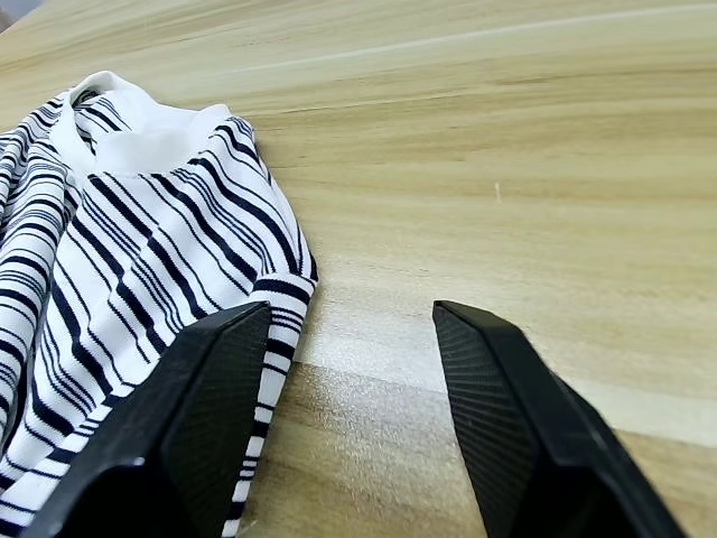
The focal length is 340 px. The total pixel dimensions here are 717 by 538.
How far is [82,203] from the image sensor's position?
0.140 meters

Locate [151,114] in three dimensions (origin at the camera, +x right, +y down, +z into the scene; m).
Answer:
(-0.117, -0.099, 0.194)

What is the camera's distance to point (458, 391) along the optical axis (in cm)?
8.3

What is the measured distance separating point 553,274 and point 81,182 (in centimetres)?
21.9

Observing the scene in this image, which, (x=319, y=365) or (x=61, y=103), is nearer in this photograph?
(x=319, y=365)

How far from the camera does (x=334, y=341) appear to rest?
10.6 centimetres

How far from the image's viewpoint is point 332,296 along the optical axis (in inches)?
4.48

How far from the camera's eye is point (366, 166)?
14.2 centimetres

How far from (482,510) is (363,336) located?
2.03 inches

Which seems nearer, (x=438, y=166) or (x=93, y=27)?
(x=438, y=166)

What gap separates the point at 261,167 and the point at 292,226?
0.038 m

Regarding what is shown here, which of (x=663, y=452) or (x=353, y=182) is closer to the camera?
(x=663, y=452)

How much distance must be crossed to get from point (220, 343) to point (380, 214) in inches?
3.07

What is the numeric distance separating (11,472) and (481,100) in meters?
0.206

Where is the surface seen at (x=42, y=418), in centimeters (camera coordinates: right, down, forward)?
(-9.4, 3.9, 10.1)

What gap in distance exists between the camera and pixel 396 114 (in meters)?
0.153

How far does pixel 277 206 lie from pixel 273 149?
5.3 cm

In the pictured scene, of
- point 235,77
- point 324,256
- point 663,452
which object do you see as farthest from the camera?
point 235,77

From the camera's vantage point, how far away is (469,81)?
0.150 m

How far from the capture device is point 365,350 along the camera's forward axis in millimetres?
102

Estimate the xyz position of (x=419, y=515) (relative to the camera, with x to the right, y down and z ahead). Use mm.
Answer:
(14, 52, 78)

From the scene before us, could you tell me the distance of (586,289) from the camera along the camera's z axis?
0.308 feet

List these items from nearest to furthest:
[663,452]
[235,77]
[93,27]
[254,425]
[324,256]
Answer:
1. [663,452]
2. [254,425]
3. [324,256]
4. [235,77]
5. [93,27]
